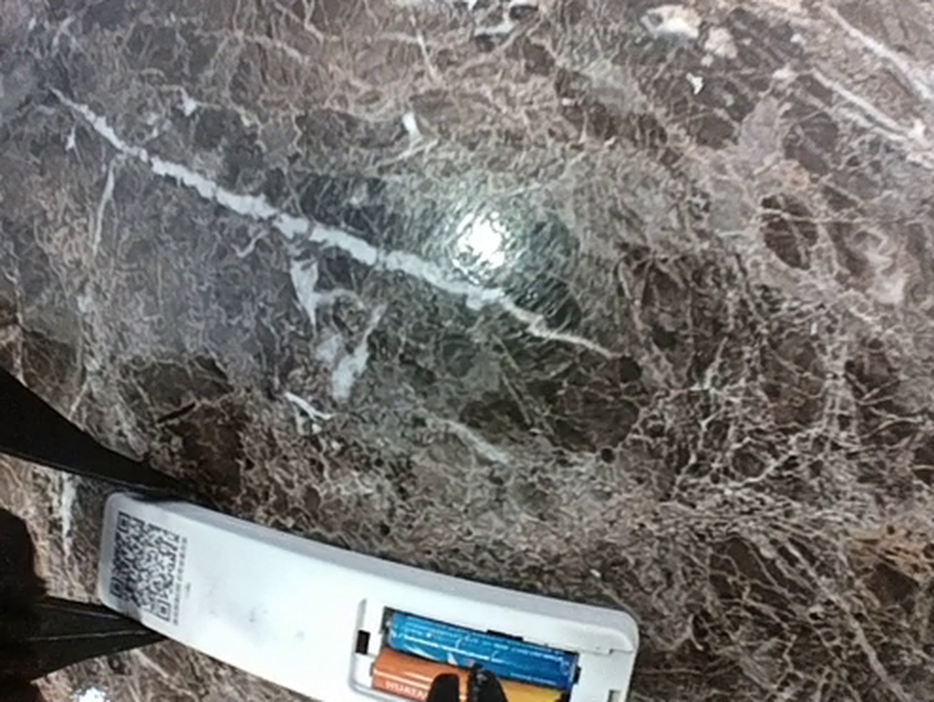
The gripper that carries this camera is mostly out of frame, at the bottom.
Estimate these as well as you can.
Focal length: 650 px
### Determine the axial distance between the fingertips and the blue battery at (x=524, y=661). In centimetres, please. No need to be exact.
Approximately 3 cm.

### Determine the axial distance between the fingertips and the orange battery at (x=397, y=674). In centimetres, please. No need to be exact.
Approximately 3 cm.

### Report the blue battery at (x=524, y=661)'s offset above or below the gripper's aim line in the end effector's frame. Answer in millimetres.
Down by 24 mm.

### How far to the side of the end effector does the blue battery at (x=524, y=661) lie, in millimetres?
Right by 13 mm.

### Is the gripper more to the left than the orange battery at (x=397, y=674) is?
No.

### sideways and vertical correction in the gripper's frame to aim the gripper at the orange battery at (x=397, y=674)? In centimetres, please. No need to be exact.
Left by 2 cm; down by 3 cm.

